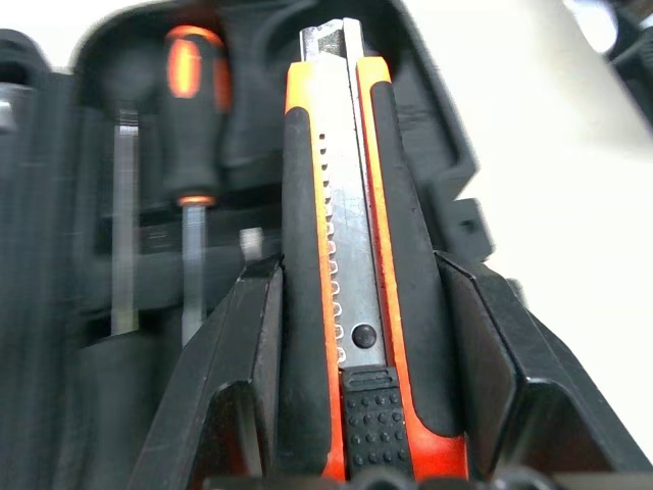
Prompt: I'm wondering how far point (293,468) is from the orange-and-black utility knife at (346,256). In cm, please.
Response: 4.7 cm.

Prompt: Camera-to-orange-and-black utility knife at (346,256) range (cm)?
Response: 9.8 cm.

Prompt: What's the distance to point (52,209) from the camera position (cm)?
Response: 13.2 cm.

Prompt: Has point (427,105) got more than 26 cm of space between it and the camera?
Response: No.

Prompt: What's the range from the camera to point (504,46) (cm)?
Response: 18.3 cm.

